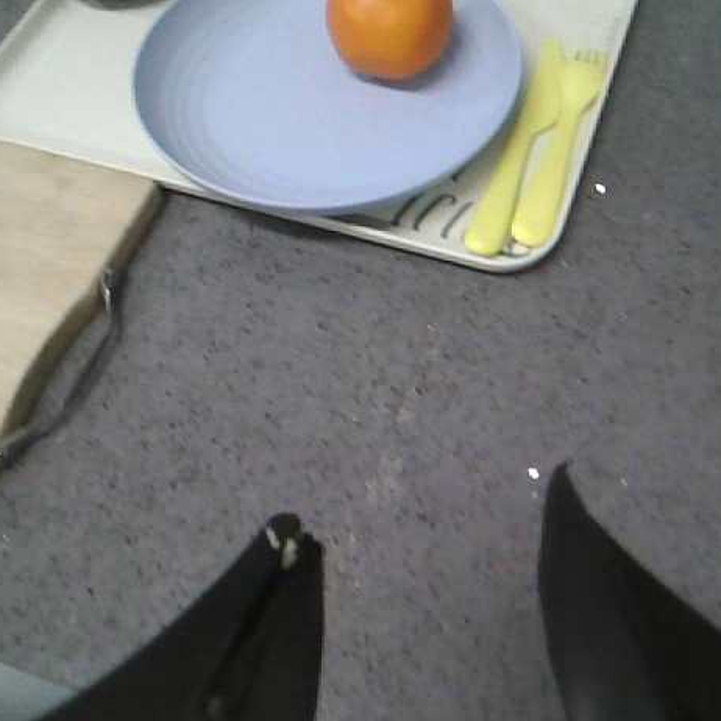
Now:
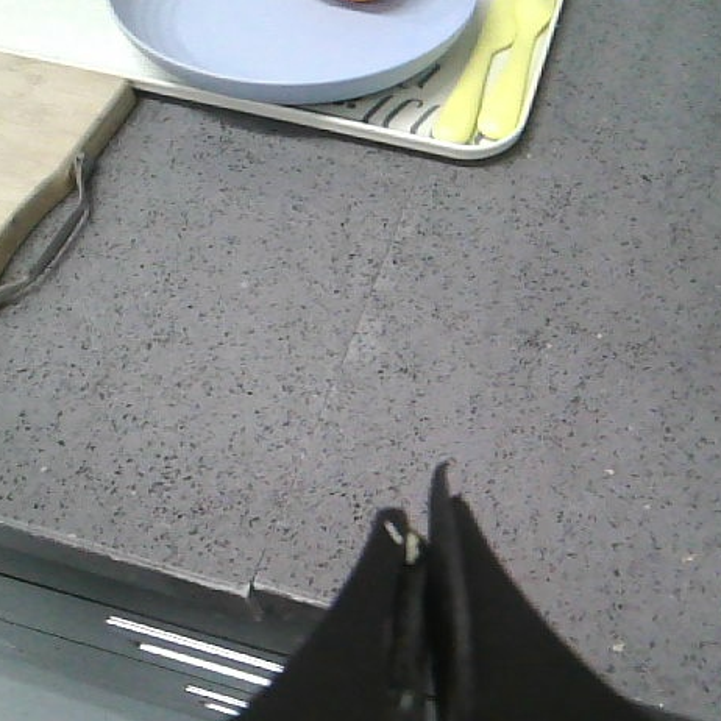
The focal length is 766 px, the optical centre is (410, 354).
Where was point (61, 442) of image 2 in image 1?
[90, 590]
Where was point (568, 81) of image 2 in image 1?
[613, 168]
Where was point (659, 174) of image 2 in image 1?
[701, 285]
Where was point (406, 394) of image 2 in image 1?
[423, 544]
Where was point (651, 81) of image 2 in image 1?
[700, 167]
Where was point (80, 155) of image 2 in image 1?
[107, 271]
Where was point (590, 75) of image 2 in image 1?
[634, 160]
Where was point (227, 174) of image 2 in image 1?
[254, 285]
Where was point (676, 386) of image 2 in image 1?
[703, 545]
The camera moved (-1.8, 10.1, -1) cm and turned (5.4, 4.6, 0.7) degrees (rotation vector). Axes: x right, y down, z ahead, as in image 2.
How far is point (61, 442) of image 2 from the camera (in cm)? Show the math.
Match in image 1: (90, 590)
Lens distortion: small
Without the rotation = (90, 590) rotated by (-5.4, -4.6, -0.7) degrees = (6, 687)
Shift in y = 687 - 442 = 245 px
Pixels from centre = 687 - 354 = 333 px
Depth = (focal length · move down - pixels from centre · move ahead) / shift = (766 · 10.1 - 333 · (-1)) / 245 = (7736.6 - (-333)) / 245 = 8069.6 / 245 = 32.9 cm
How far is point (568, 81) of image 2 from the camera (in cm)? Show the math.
Match in image 1: (613, 168)
Lens distortion: small
Without the rotation = (613, 168) rotated by (-5.4, -4.6, -0.7) degrees = (544, 244)
Shift in y = 244 - 81 = 163 px
Pixels from centre = 244 - 354 = -110 px
Depth = (focal length · move down - pixels from centre · move ahead) / shift = (766 · 10.1 - (-110) · (-1)) / 163 = (7736.6 - 110) / 163 = 7626.6 / 163 = 46.8 cm
